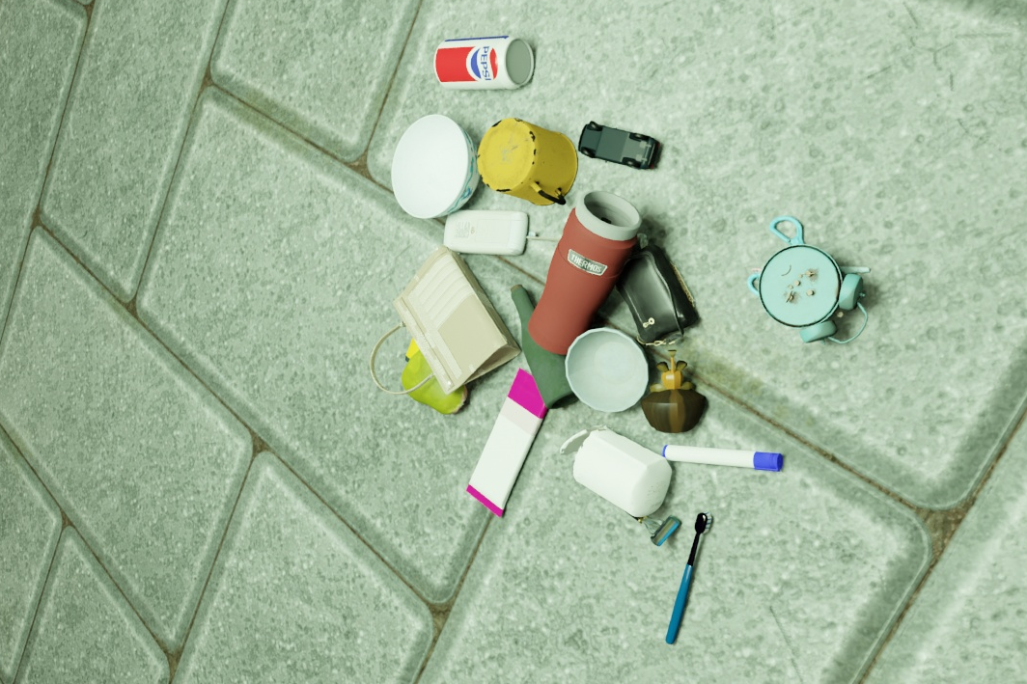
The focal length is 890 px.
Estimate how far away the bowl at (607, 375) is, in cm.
109.1
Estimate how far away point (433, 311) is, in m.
1.283
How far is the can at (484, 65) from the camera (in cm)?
122.6
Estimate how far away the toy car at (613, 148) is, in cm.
111.0
